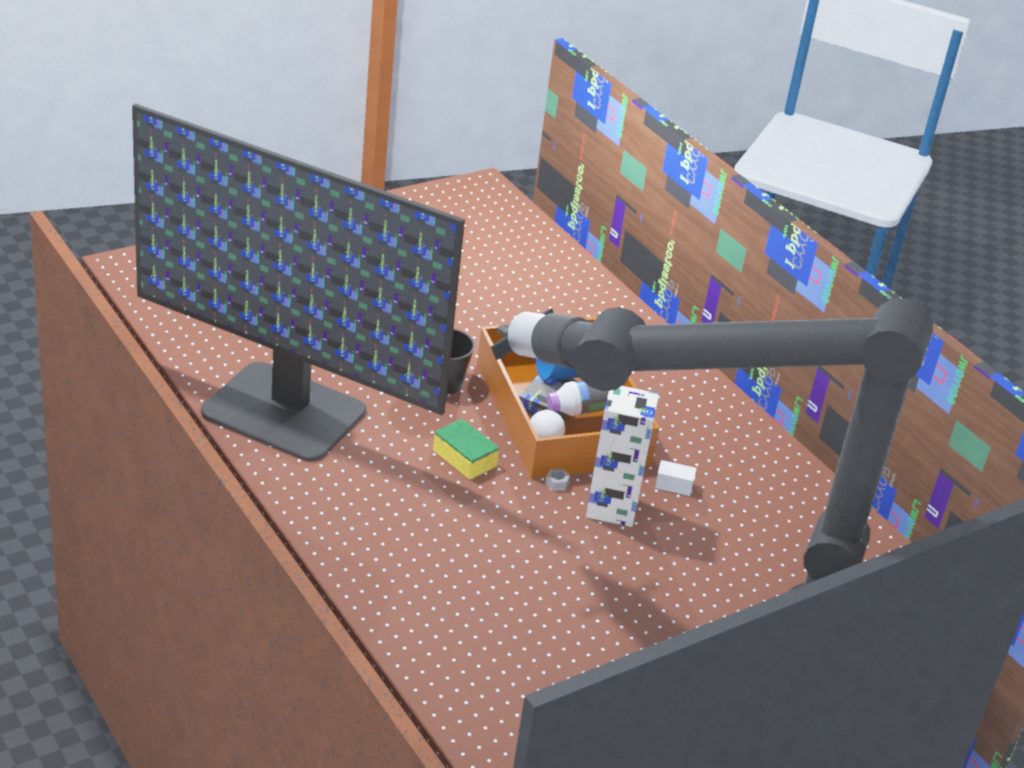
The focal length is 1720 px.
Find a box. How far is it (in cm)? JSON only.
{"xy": [621, 455], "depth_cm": 249.5}
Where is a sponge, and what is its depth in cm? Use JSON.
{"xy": [466, 448], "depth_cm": 261.3}
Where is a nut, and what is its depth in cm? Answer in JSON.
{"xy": [557, 479], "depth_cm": 263.8}
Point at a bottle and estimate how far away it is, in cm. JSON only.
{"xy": [577, 399], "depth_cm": 269.4}
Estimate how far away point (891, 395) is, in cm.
216.9
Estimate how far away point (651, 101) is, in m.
5.247
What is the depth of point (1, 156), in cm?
462.2
